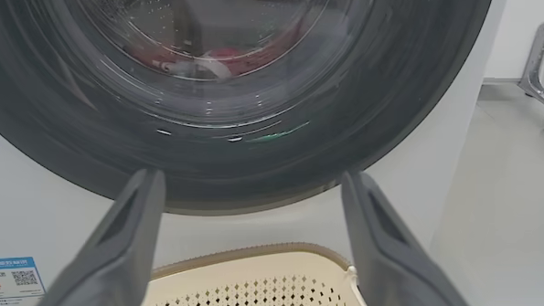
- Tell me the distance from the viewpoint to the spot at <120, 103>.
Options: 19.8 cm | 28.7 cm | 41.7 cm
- 41.7 cm
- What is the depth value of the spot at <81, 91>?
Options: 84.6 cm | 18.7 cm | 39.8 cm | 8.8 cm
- 39.8 cm
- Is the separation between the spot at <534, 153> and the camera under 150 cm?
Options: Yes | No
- Yes
